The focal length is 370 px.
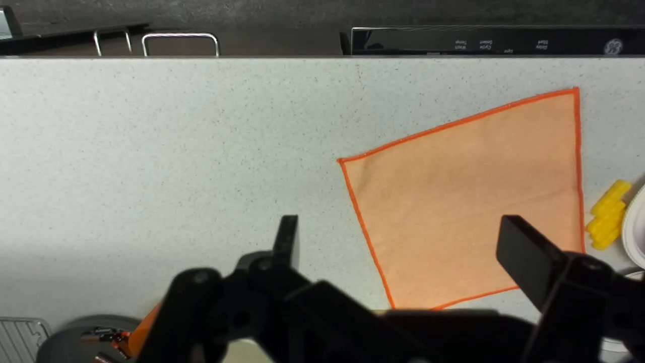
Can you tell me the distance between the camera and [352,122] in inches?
17.35

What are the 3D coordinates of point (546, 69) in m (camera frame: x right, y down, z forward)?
(0.245, -0.125, 0.408)

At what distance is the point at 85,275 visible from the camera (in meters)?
0.561

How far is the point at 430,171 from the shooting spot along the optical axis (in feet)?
1.515

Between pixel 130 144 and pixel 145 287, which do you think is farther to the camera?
pixel 145 287

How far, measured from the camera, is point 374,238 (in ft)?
1.671

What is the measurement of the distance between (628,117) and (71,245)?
743 millimetres

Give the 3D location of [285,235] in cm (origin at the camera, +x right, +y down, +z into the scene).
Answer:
(-1.4, 2.0, 13.6)

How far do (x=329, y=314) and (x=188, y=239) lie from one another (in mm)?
481

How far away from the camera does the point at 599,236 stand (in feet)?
1.585

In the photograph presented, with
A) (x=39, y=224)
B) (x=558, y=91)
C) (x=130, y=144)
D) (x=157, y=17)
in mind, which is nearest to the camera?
(x=558, y=91)

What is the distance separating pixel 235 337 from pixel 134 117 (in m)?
0.406

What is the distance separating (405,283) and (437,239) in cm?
8.6

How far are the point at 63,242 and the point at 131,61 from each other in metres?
0.297

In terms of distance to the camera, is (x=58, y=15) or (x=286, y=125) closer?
(x=286, y=125)

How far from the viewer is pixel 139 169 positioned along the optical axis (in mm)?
477

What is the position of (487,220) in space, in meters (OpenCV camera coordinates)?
(0.217, 0.050, 0.491)

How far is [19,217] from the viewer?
517 mm

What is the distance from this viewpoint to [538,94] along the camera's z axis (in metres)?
0.420

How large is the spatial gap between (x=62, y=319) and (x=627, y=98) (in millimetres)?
854

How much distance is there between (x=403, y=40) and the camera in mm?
462

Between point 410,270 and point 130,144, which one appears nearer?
point 130,144

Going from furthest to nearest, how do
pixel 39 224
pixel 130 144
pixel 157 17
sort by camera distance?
pixel 157 17 > pixel 39 224 > pixel 130 144
